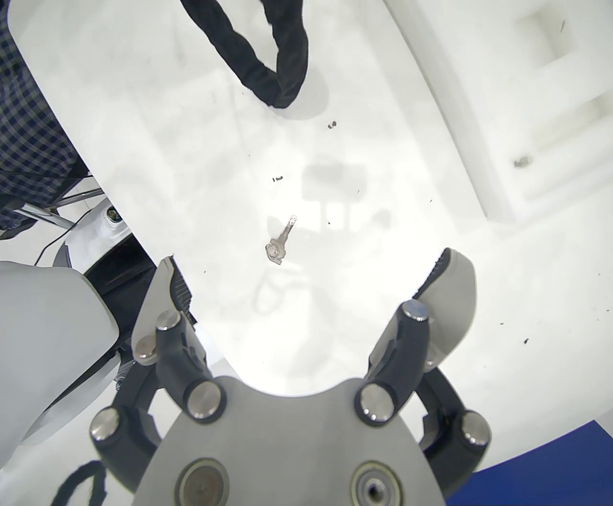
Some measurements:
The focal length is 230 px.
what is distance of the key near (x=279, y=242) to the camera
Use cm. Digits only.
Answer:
28.1
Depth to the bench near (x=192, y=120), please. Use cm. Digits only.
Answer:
26.6
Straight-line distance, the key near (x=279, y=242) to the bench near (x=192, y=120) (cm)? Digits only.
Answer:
17.6
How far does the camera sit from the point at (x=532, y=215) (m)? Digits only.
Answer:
0.192
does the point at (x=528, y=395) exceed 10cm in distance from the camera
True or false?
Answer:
true
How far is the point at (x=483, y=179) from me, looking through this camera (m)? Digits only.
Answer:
0.208
